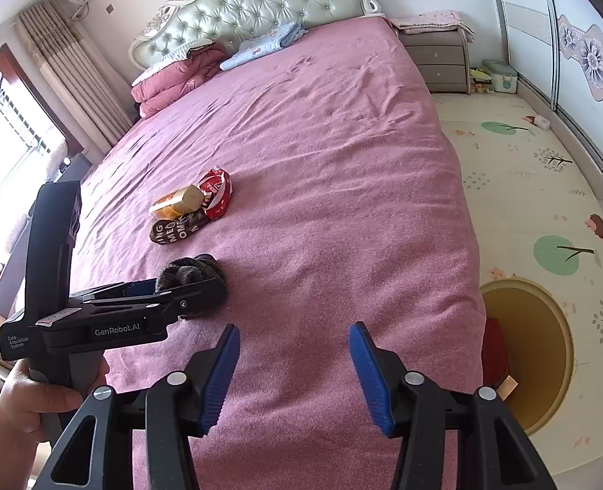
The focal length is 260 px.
Is the nightstand at (x=436, y=61) farther from the camera than the surface at (x=269, y=183), or is it the other way around? -> The nightstand at (x=436, y=61).
Under 5 inches from the camera, the surface at (x=390, y=300)? (yes/no) -> No.
From this vantage point, how far off is the surface at (x=334, y=299)? Report lengths in inches. -> 7.7 inches.
How much more distant from the viewpoint is the surface at (x=264, y=399) than the surface at (x=446, y=460)? Report lengths in inches. -> 2.4 inches.
Checking: how far is the surface at (x=144, y=381) from my camera right now? Report lengths in inches. -> 7.9 inches.
Is the surface at (x=503, y=141) more distant from the camera than 60 inches? (yes/no) -> No.
Estimate the real-world distance between the nightstand at (x=436, y=61) and the surface at (x=503, y=141). Report lengths in inches. -> 25.8 inches.
